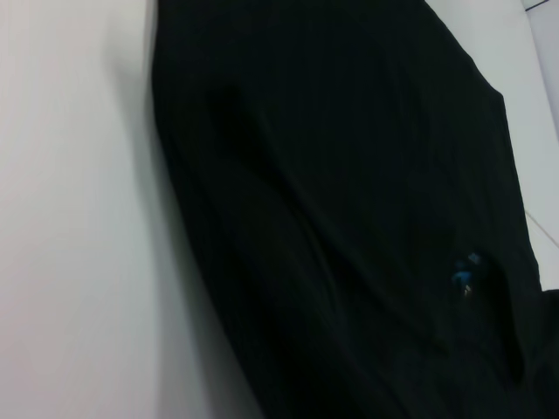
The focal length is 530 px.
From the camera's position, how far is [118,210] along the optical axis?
17.7 centimetres

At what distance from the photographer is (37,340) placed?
0.145m

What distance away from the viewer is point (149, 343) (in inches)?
6.80

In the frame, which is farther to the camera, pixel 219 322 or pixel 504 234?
pixel 504 234

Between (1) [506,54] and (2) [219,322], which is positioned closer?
(2) [219,322]

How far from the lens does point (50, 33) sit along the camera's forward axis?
17.5cm

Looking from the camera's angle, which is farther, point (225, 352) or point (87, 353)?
point (225, 352)

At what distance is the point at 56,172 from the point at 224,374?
0.091m

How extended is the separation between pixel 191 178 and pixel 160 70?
46 mm

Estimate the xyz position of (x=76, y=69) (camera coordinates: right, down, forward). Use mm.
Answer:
(-66, -48, 179)

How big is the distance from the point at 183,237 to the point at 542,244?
56.7 cm

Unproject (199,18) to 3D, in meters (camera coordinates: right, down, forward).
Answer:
(-0.033, -0.087, 0.239)

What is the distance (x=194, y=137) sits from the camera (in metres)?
0.212

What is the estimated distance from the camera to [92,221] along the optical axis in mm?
168

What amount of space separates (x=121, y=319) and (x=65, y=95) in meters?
0.074

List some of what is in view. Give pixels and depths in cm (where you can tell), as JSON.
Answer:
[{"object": "shirt", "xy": [349, 209], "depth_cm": 29.7}, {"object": "label", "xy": [464, 272]}]

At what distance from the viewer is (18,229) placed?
149 millimetres

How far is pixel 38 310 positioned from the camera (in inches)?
5.80
